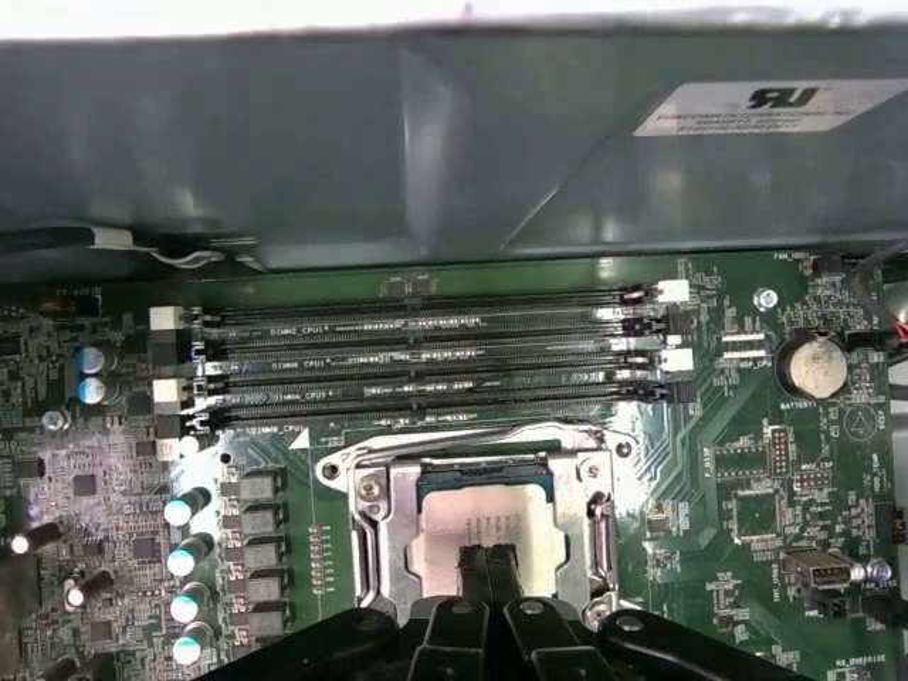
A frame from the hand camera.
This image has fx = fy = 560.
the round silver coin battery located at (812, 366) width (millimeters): 19
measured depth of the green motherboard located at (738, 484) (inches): 7
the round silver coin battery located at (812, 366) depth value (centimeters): 18
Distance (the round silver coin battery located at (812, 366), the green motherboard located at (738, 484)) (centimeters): 5
